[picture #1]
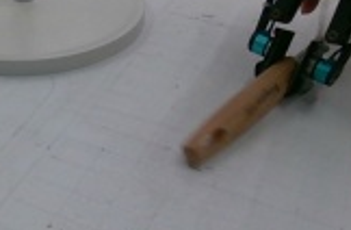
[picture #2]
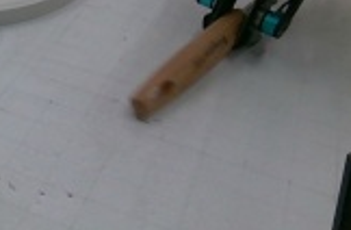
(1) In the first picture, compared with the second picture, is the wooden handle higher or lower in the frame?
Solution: Lower.
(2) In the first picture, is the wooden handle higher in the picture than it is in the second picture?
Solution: No.
